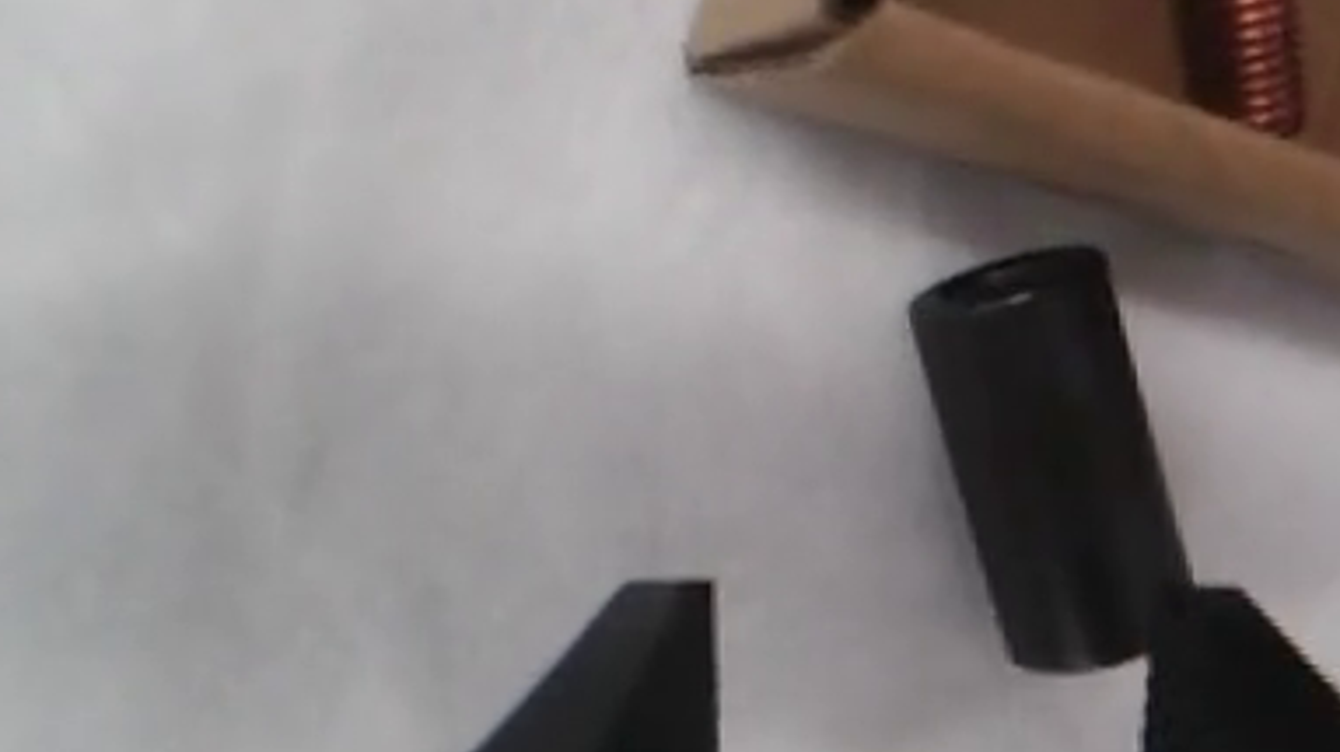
Measure longest side of the black sleeve at pixel x=1054, y=459. Report lengths in inches. Number only.
1.4

what's the real distance the cardboard box at pixel x=1271, y=183 to the black sleeve at pixel x=1054, y=459
Report lengths in inches. Number only.
1.7

